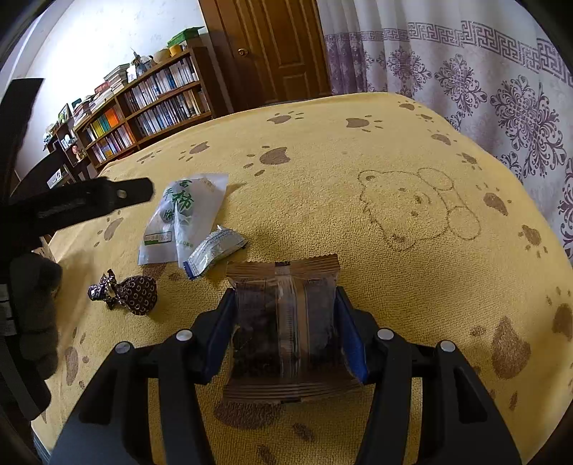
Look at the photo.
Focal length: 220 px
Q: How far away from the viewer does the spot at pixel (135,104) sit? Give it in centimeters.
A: 127.5 centimeters
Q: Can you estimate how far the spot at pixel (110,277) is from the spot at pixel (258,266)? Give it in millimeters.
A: 148 millimeters
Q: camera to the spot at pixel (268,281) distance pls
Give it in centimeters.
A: 11.6 centimeters
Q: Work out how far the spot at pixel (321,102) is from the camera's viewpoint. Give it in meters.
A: 0.371 meters
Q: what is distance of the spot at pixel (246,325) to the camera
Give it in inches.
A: 4.0 inches
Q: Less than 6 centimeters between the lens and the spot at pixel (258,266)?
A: No
